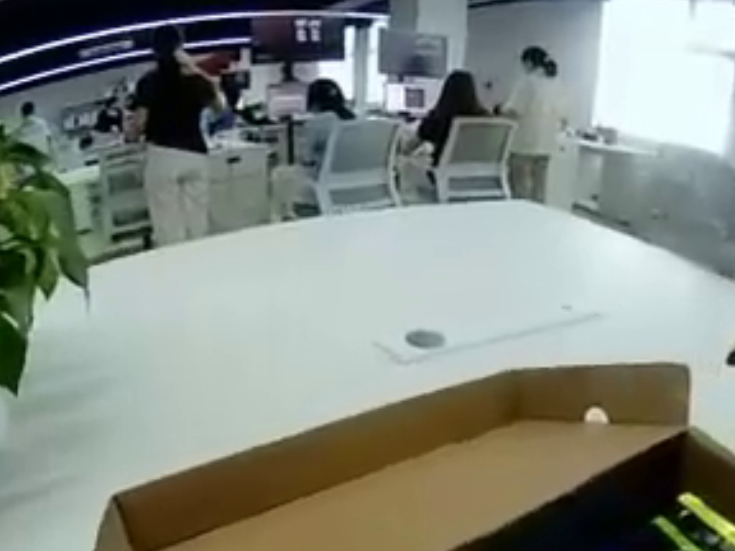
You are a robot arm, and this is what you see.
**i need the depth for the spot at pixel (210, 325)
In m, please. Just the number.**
0.607

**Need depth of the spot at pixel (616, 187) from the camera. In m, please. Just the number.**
4.490

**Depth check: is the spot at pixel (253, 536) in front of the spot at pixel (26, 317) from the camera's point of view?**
yes

